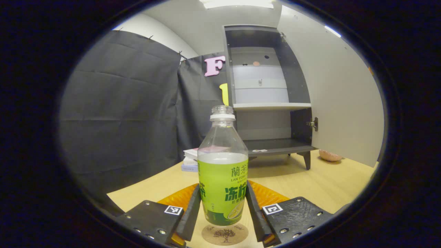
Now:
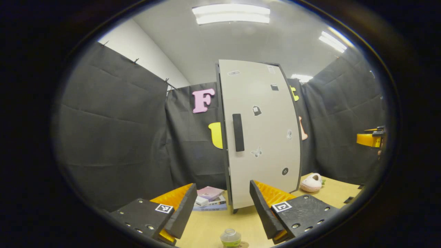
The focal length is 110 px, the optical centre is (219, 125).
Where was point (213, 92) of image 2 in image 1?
[224, 58]
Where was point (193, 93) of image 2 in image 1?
[205, 60]
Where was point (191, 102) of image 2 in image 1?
[203, 68]
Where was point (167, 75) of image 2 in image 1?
[179, 49]
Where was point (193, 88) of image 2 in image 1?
[205, 56]
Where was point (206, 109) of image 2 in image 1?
[217, 72]
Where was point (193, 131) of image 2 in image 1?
[204, 92]
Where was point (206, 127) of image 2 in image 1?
[217, 88]
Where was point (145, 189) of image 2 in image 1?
[148, 146]
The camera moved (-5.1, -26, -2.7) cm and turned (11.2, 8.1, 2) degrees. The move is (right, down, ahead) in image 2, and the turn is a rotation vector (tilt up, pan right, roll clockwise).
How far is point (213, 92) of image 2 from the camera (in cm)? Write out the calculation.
In image 1: (224, 58)
Lens distortion: too large to triangulate
Estimated depth ≈ 142.5 cm
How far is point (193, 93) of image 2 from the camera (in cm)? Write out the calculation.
In image 1: (205, 60)
Lens distortion: too large to triangulate
Estimated depth ≈ 146.0 cm
